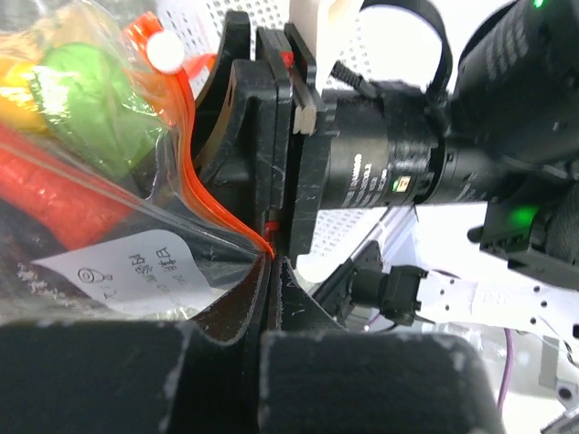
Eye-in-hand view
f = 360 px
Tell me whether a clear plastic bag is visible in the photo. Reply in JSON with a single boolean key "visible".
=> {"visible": true}
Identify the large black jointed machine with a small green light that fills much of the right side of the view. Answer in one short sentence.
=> It is a robot arm with a gripper.
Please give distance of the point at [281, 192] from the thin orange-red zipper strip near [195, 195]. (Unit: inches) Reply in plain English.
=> As the crow flies, the point at [281, 192] to the thin orange-red zipper strip near [195, 195] is 1.3 inches.
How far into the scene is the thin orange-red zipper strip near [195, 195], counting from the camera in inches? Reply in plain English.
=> From the lens, the thin orange-red zipper strip near [195, 195] is about 5.4 inches away.
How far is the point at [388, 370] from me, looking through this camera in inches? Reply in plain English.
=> The distance from the camera to the point at [388, 370] is 1.2 inches.
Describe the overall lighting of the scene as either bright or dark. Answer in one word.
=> Bright
